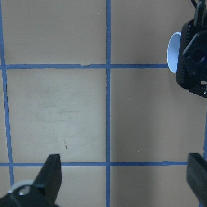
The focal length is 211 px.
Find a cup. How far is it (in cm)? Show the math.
Location: (172, 50)
Edge pixels: (170, 70), (175, 32)
Span in pixels = √((175 - 170)² + (70 - 32)²) = 38 px
Actual span ≈ 7.8 cm
Depth = focal length × actual span / span in pixels = 211 × 7.8 / 38 = 43.3 cm
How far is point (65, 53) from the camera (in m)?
0.48
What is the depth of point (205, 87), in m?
0.35
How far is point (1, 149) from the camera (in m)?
0.51
